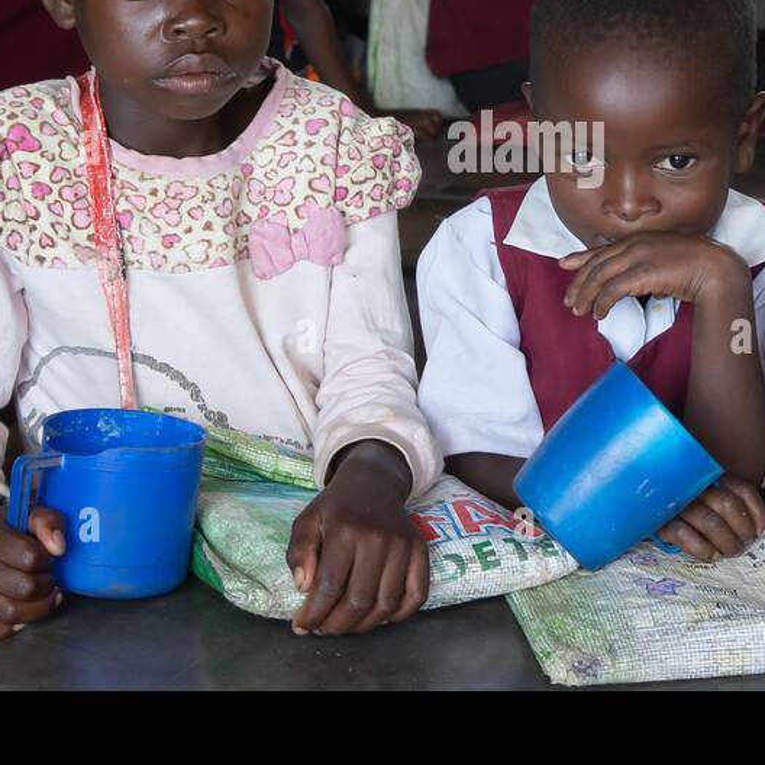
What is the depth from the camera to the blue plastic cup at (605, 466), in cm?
174.8
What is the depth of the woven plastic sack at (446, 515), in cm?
181.6
